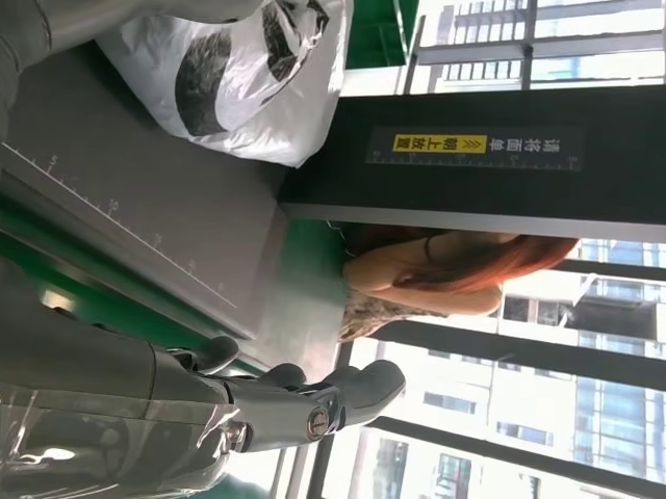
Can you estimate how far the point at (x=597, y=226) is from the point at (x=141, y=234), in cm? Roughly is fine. 30cm.
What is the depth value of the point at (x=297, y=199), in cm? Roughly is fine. 42cm.
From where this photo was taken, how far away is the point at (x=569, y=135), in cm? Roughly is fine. 36cm.
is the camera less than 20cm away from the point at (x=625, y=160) No.
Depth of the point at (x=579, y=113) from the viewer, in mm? 360mm.
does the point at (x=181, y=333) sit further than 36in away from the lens No.
